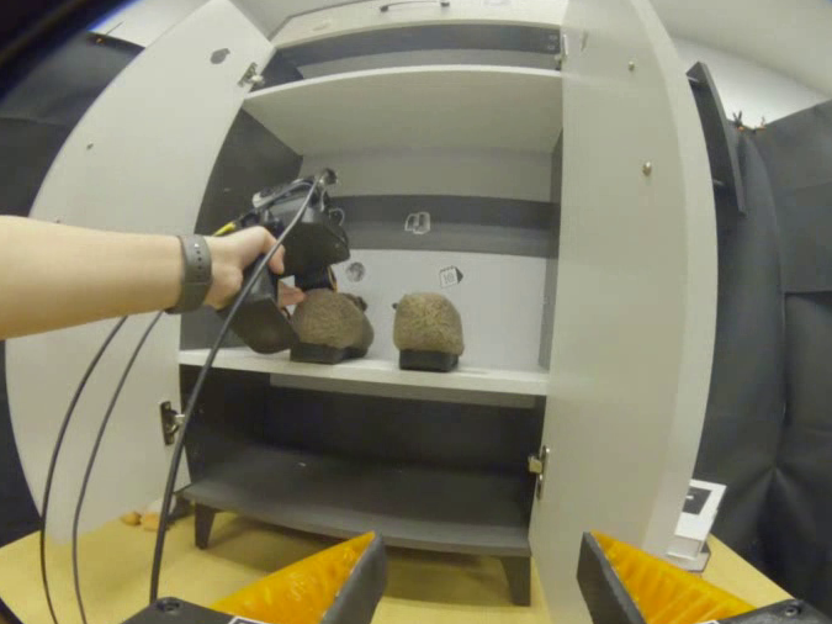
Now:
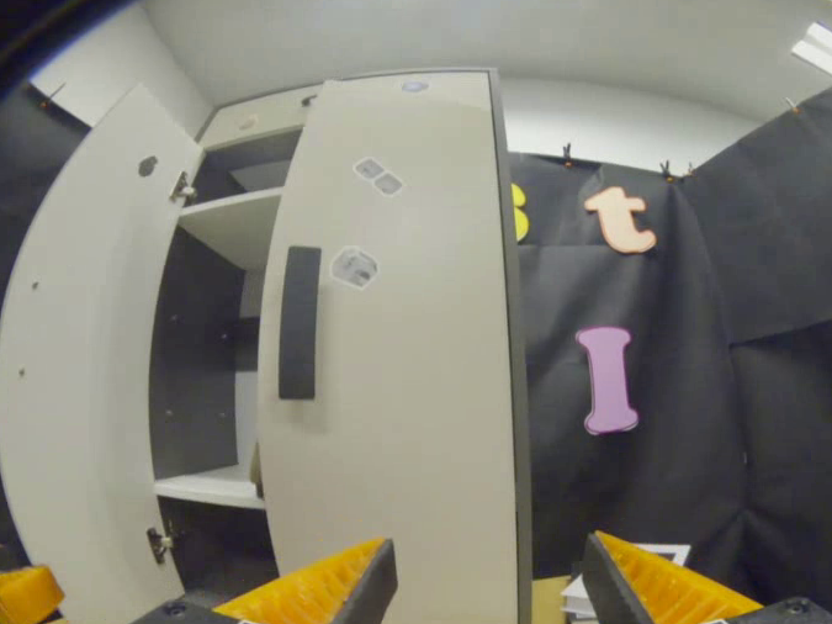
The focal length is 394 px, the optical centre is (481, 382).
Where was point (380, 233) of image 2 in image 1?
moved
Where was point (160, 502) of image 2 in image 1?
[182, 372]
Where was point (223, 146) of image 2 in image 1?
[296, 43]
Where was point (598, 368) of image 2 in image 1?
hidden
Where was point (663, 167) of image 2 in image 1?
[736, 116]
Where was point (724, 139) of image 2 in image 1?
[798, 103]
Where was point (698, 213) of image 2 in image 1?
[767, 164]
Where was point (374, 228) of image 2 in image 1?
moved
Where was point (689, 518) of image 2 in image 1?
[723, 462]
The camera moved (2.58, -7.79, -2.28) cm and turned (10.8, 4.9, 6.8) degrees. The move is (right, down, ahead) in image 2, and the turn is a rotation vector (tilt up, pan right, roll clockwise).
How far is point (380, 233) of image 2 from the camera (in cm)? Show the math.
Match in image 1: it moved, so can't triangulate
Depth ≈ 38.7 cm
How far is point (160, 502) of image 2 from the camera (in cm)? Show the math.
Match in image 1: (182, 372)
Lens distortion: too large to triangulate
Depth ≈ 37.2 cm
